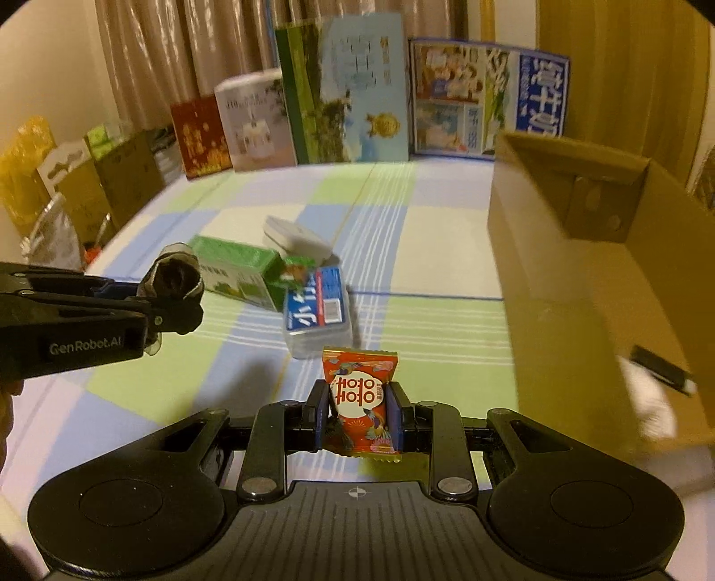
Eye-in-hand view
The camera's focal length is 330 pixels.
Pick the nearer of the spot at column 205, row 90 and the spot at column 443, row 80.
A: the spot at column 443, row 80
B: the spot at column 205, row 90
A
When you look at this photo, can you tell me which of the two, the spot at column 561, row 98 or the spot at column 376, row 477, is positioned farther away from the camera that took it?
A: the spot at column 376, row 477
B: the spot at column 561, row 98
B
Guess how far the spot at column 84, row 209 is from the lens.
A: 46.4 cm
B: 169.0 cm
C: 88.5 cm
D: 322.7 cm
C
